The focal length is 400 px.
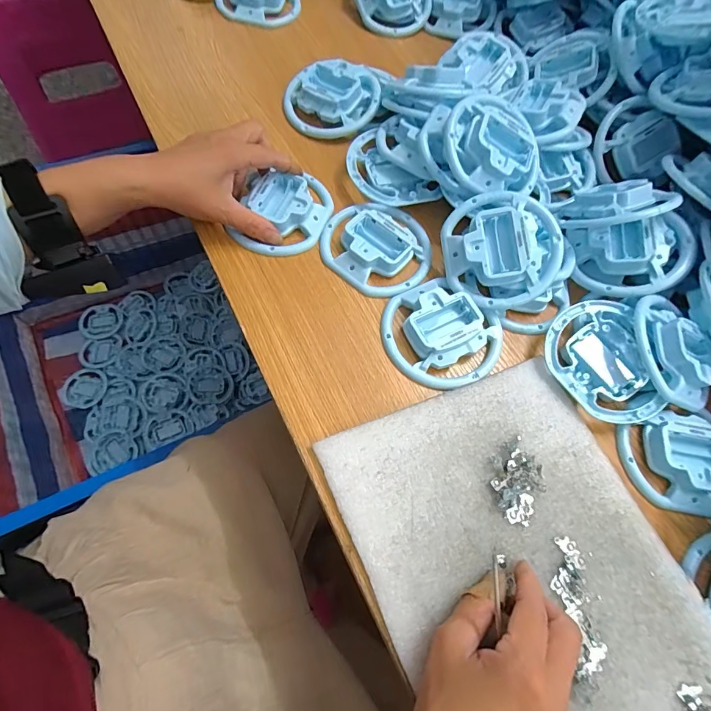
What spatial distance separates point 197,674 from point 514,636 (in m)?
0.24

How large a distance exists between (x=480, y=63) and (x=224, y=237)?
0.35 meters

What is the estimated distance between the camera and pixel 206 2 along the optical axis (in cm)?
50.6

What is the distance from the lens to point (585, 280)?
370 millimetres

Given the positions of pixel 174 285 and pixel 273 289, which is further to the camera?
pixel 174 285

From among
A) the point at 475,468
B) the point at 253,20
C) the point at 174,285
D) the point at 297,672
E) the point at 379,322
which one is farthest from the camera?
the point at 174,285

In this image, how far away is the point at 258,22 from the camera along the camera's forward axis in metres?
0.50

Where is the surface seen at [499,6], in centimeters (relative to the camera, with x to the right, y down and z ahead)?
(18.3, -44.4, 51.1)

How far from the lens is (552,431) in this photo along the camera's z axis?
0.32 m

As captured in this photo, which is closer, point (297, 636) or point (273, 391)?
point (273, 391)

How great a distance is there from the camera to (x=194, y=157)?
0.32 metres

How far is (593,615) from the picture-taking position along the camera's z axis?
10.81 inches

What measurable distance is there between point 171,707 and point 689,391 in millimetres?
453

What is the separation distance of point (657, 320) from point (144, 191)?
42.7cm

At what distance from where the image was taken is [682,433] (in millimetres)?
323

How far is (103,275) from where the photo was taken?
1.097 ft

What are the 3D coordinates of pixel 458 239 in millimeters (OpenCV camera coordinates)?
(90, -102, 353)

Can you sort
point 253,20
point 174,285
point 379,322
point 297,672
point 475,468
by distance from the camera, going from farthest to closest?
point 174,285 > point 253,20 > point 297,672 > point 379,322 > point 475,468

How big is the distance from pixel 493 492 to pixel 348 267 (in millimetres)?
221

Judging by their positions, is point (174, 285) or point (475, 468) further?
point (174, 285)

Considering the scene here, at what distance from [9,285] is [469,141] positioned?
15.35 inches

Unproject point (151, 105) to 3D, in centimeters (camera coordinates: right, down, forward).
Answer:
(-22.1, -27.1, 43.6)

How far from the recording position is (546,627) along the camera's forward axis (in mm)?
230
